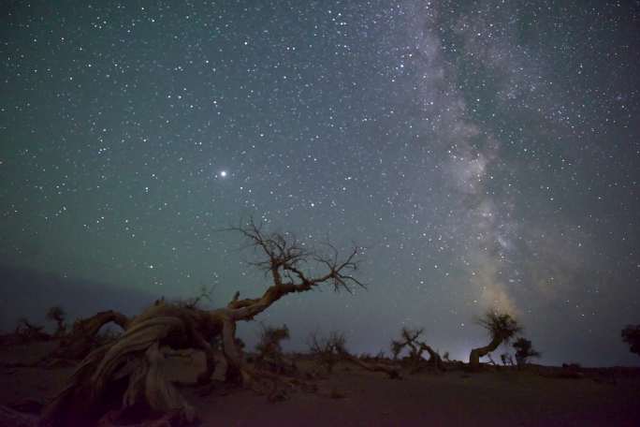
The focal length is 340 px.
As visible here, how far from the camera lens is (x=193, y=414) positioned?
22.6ft

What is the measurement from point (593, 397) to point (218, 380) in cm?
1223

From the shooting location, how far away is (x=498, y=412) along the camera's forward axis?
8484mm

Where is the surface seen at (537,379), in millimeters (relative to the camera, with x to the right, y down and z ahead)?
(10507, 8022, 16375)

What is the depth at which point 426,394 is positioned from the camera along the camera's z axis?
1069cm

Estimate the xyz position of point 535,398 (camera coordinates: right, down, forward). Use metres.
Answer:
(6.78, 5.81, 10.66)

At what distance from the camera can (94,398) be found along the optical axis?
6512 mm

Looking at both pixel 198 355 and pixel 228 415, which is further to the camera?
pixel 198 355

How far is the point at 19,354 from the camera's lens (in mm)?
15484

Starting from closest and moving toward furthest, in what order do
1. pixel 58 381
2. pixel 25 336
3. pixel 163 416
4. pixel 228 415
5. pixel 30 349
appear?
pixel 163 416, pixel 228 415, pixel 58 381, pixel 30 349, pixel 25 336

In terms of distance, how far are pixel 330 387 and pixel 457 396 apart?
13.3 feet

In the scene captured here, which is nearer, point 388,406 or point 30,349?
point 388,406

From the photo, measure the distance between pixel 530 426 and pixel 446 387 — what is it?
5407 mm

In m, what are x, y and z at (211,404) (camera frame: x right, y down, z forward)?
(-2.68, 4.74, 8.41)

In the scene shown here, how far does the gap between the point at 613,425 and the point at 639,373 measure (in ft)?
69.3

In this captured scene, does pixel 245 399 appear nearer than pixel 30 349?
Yes

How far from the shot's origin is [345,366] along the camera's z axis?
20.1 metres

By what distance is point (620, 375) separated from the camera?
20.1 metres

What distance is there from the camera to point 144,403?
661 centimetres

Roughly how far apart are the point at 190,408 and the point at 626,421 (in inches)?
389

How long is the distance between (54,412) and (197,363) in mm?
10746

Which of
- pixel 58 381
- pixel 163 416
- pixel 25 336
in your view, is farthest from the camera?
pixel 25 336

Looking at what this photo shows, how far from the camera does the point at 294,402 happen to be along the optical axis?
889 centimetres
